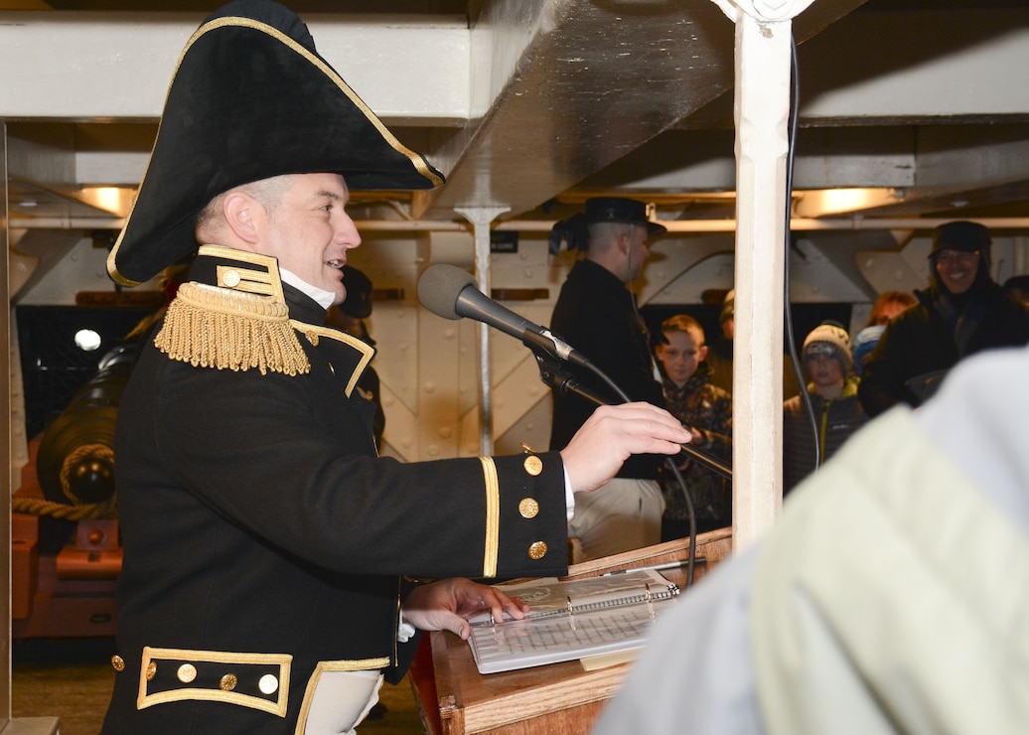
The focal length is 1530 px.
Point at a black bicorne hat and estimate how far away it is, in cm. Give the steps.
Pixel: (601, 215)
Edges: (550, 233), (646, 210)
Size in pixels = sqrt((646 - 550)^2 + (233 - 210)^2) = 99 px
Real size: about 28.3 cm
Depth = focal length * real size / size in pixels = 1530 * 28.3 / 99 = 437.4 cm
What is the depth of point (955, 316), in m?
5.272
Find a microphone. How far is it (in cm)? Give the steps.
Pixel: (482, 308)
Edges: (418, 279), (589, 364)
Size in pixels = sqrt((589 - 418)^2 + (364 - 279)^2) = 191 px
Real size: about 28.4 cm
Depth = focal length * real size / size in pixels = 1530 * 28.4 / 191 = 227.5 cm
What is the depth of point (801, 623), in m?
1.096
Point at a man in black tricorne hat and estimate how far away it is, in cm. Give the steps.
Pixel: (619, 358)
Edges: (603, 197), (616, 552)
Size in pixels = sqrt((616 - 603)^2 + (552 - 197)^2) = 355 px
Real size: about 98.8 cm
Depth = focal length * real size / size in pixels = 1530 * 98.8 / 355 = 425.8 cm
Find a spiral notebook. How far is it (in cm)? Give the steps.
Pixel: (571, 621)
Edges: (470, 646), (678, 590)
Size in pixels = sqrt((678 - 470)^2 + (646 - 590)^2) = 215 px
Real size: about 31.5 cm
Depth = focal length * real size / size in pixels = 1530 * 31.5 / 215 = 224.2 cm
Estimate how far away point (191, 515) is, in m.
2.096
